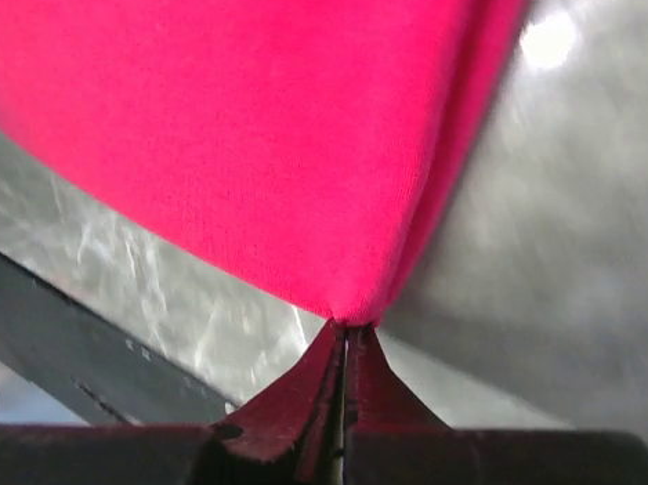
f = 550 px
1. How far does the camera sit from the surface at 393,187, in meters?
0.112 meters, roughly.
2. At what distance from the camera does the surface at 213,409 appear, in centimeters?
Roughly 24.7 centimeters.
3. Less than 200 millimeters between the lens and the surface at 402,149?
yes
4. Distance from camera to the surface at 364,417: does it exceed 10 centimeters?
no
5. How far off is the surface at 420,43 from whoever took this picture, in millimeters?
Maybe 94 millimeters.
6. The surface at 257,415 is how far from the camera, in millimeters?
The depth is 82 millimeters.
